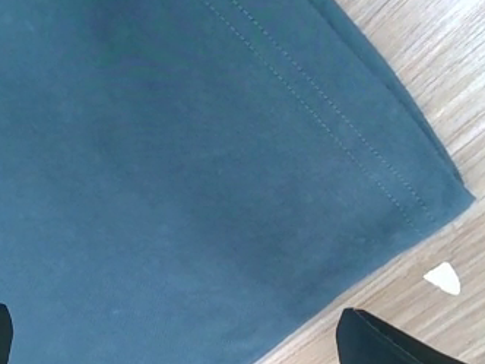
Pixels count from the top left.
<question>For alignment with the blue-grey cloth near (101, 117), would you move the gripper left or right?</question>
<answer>left</answer>
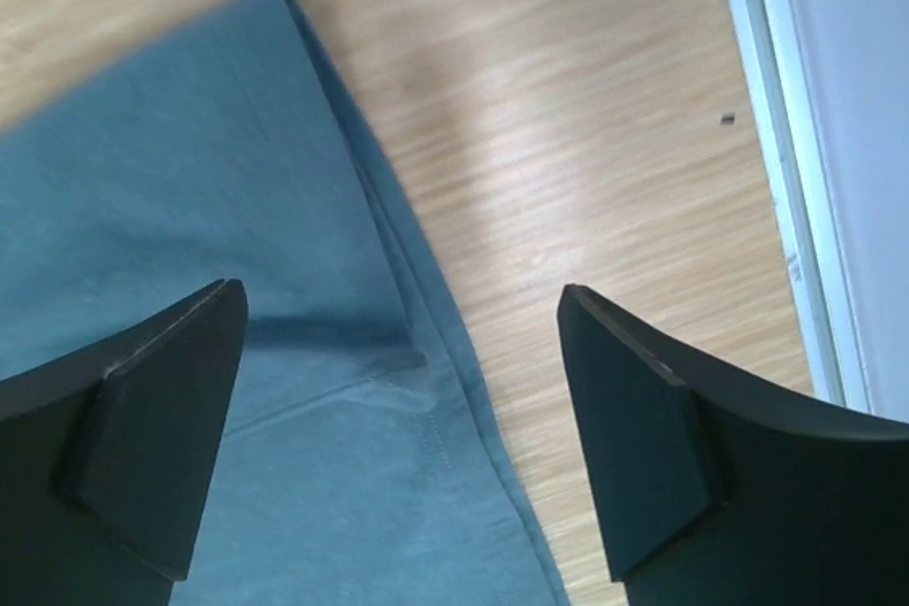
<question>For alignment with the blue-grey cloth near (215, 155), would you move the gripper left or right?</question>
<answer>left</answer>
